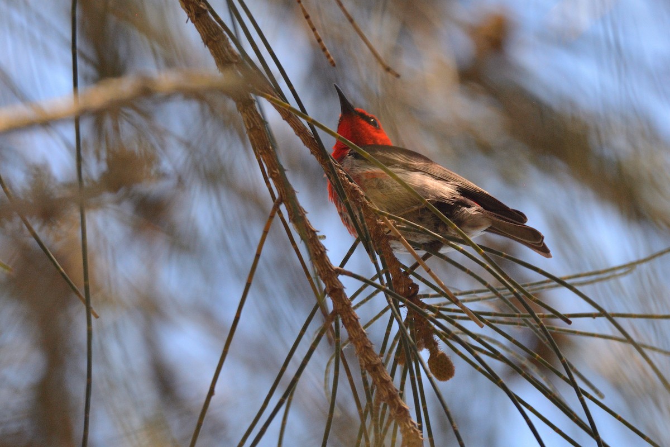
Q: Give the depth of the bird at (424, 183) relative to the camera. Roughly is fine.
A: 33 centimetres.
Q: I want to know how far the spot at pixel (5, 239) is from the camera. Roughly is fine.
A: 24 centimetres.
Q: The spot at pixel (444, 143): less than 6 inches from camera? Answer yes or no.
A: No.
